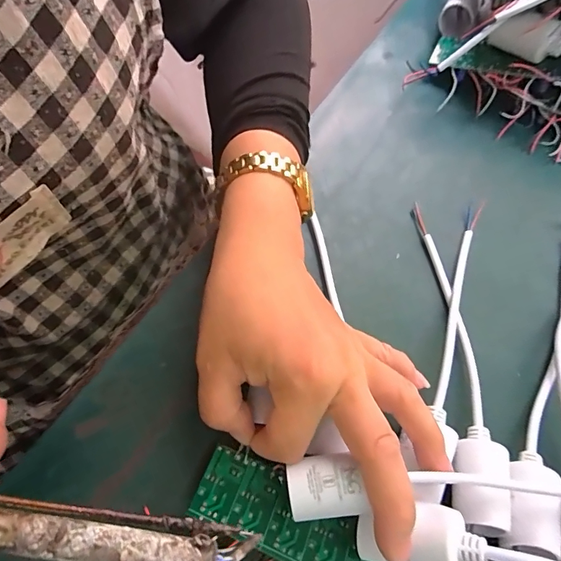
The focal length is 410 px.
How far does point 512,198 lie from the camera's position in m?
0.341

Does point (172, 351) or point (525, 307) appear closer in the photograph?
point (172, 351)

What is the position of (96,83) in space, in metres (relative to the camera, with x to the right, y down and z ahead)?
(-0.073, -0.077, 0.163)

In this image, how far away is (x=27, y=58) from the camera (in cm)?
14.3

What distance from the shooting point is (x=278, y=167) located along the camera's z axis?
230 mm

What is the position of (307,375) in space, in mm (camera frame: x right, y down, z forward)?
(11, 41, 174)

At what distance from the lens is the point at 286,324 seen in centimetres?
18.2

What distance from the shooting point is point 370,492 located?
0.171m

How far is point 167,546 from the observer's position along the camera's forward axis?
130mm

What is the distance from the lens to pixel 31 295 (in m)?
0.230

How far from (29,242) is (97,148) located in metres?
0.056

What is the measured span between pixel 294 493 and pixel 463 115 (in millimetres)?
327

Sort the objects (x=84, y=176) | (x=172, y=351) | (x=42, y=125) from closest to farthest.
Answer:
(x=42, y=125), (x=84, y=176), (x=172, y=351)

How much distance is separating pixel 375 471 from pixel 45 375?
237 mm

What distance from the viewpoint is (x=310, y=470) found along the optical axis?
18.4cm

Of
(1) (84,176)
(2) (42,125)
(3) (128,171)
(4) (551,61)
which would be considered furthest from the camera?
(4) (551,61)

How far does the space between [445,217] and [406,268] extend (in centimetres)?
5.4

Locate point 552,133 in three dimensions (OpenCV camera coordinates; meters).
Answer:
(0.217, -0.116, 0.360)

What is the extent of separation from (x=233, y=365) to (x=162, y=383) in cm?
7.0

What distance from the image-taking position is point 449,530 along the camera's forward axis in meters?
0.174

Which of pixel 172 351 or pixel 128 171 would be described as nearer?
pixel 128 171

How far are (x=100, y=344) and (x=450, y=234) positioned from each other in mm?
268
